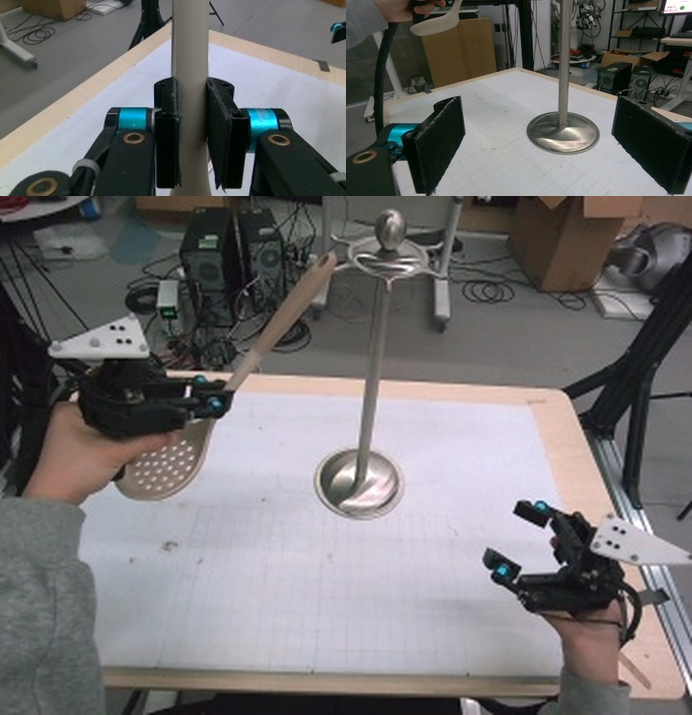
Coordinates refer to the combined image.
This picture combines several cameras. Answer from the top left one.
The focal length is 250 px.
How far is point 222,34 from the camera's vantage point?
0.736 meters

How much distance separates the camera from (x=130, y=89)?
0.530 meters

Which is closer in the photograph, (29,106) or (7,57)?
(29,106)

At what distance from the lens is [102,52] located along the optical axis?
69.73 inches

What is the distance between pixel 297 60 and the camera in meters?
0.649

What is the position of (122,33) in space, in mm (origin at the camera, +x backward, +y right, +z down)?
(-1978, -408, -522)

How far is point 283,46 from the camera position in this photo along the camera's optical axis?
190.0 centimetres

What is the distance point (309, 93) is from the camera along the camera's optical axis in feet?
1.753

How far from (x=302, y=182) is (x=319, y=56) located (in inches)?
81.72

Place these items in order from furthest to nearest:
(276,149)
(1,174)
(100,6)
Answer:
1. (100,6)
2. (1,174)
3. (276,149)

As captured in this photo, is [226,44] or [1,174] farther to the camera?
[226,44]

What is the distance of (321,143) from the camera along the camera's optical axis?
0.439m

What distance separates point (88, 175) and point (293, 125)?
0.474m

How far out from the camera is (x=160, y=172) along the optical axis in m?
0.080

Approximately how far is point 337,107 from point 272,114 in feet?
1.722

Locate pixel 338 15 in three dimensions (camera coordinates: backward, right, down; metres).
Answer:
(-2.330, 1.554, -0.774)

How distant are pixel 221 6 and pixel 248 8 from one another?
0.267 m
